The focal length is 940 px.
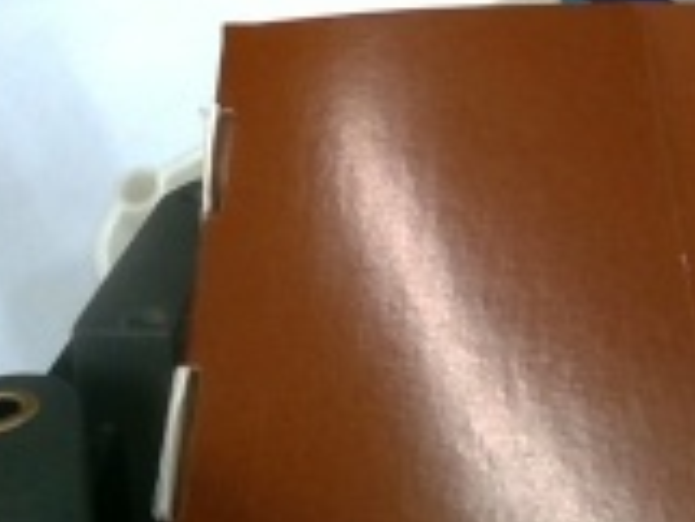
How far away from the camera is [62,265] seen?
34.5cm

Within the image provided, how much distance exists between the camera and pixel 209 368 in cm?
7.8

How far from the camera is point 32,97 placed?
386 millimetres

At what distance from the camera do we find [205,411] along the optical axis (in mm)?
76

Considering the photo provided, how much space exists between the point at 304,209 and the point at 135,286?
0.016 m

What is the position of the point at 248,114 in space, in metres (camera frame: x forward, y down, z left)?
(0.090, -0.014, 0.009)

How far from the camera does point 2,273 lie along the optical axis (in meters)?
0.347

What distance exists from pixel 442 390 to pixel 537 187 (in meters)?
0.021

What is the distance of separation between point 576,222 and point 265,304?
28 millimetres

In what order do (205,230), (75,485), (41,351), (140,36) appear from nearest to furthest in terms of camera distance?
(75,485) → (205,230) → (41,351) → (140,36)

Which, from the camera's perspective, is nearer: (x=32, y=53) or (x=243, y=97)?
(x=243, y=97)

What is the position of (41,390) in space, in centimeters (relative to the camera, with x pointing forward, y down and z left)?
(7.4, 1.0, 2.3)

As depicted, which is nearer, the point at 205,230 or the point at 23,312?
the point at 205,230

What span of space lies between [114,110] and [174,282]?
1.003 feet

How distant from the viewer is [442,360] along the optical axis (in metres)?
0.076

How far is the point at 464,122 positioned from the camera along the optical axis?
0.087m

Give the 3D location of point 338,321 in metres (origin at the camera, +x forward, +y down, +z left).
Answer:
(0.079, 0.005, 0.001)

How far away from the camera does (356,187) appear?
0.280ft

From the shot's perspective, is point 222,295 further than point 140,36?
No

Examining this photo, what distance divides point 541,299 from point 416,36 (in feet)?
0.104

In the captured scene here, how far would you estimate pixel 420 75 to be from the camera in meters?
0.091

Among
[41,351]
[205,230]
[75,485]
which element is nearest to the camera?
[75,485]
